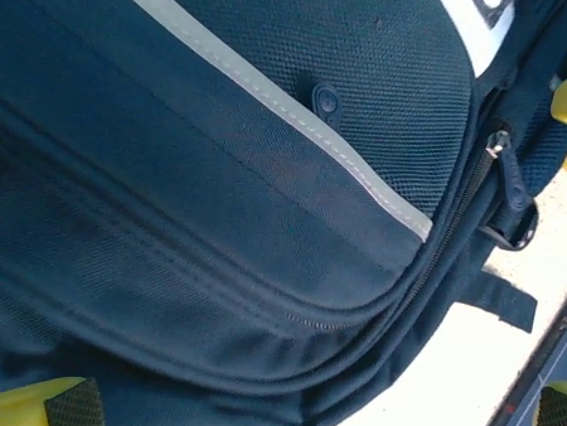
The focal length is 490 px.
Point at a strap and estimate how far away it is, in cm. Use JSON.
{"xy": [490, 294], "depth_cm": 30.6}
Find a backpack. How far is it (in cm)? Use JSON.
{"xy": [219, 159], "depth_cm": 13.9}
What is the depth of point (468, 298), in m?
0.289
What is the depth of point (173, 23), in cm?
13.2
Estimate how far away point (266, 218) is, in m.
0.147
